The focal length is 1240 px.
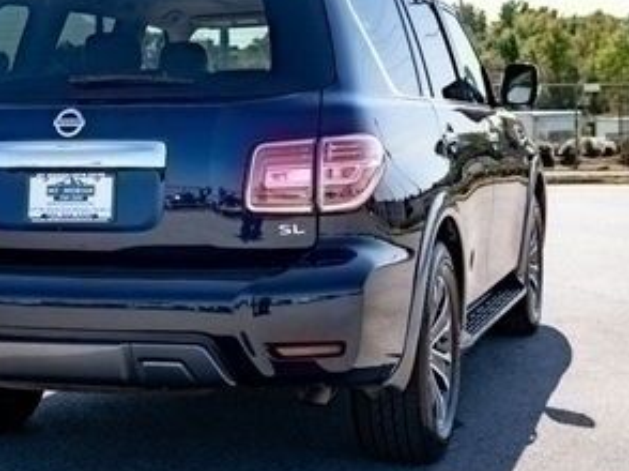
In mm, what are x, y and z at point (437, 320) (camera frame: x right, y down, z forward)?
(465, 320, 4844)

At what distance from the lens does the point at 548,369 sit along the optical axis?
656cm

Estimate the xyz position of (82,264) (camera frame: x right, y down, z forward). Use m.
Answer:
(-0.75, 0.10, 3.99)

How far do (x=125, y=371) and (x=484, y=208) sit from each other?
240cm

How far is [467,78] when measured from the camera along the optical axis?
21.0 ft

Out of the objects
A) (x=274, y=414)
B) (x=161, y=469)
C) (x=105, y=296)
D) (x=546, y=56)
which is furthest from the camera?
(x=546, y=56)

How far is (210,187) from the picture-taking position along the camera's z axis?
12.8ft

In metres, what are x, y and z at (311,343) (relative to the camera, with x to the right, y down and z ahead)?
(-0.01, 0.33, 3.90)

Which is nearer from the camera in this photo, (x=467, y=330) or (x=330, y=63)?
(x=330, y=63)

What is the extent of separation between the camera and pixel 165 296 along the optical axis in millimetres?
3836

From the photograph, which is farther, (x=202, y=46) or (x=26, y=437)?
(x=26, y=437)

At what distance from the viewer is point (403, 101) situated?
458 centimetres

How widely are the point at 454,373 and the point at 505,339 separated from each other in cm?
238

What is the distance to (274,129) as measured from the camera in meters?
3.93

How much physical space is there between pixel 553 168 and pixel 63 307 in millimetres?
21515

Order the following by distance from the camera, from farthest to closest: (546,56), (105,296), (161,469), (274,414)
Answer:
(546,56)
(274,414)
(161,469)
(105,296)

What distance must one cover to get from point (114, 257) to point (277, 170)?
1.96 feet

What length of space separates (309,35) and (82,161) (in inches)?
34.0

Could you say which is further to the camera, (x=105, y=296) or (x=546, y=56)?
(x=546, y=56)

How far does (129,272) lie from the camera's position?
155 inches

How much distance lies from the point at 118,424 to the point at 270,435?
26.7 inches

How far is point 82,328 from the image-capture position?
3.87 meters

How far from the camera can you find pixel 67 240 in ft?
13.0
